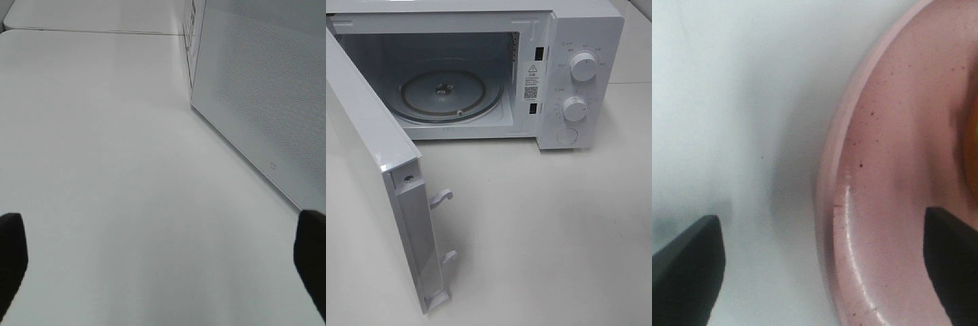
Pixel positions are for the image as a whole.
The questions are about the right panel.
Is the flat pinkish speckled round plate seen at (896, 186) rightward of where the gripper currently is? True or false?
true
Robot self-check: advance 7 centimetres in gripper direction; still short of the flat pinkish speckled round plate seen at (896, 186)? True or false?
false
